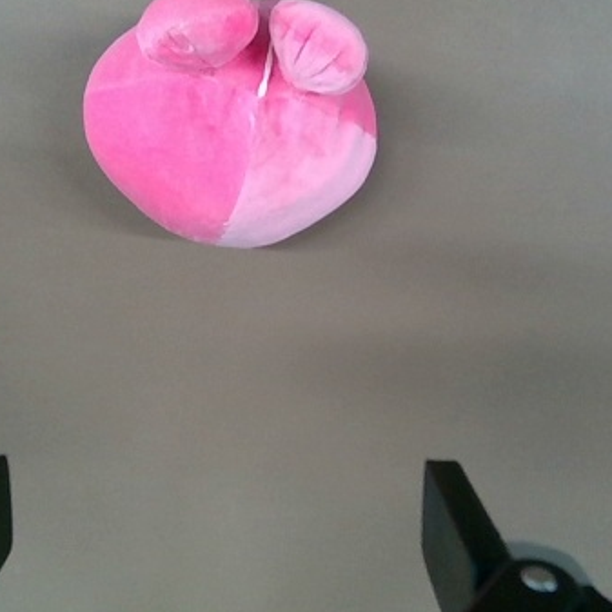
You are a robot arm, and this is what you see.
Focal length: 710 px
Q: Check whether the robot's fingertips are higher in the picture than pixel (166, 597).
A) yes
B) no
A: A
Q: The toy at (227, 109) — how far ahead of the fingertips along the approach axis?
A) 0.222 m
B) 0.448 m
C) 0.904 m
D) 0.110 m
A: A
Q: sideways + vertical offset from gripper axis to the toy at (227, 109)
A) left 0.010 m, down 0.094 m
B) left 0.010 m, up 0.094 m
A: B
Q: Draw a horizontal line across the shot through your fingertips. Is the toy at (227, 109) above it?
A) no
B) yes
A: B
